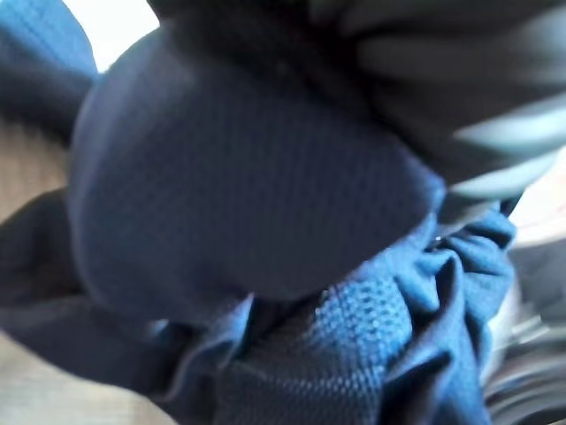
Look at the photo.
Depth reading at the spot at (87, 115)?
A) 4.5 in
B) 2.5 in
B
Depth reading at the spot at (416, 168)?
A) 3.9 in
B) 2.3 in
B
Depth reading at the spot at (88, 162)?
A) 1.2 in
B) 2.4 in
C) 0.6 in
D) 0.3 in
B
Depth reading at the spot at (346, 27)?
A) 3.2 in
B) 5.1 in
C) 2.0 in
C
Depth reading at the spot at (296, 251)?
A) 2.5 in
B) 1.7 in
C) 3.5 in
D) 5.0 in
A
Depth reading at the spot at (168, 114)?
A) 1.0 in
B) 2.1 in
B
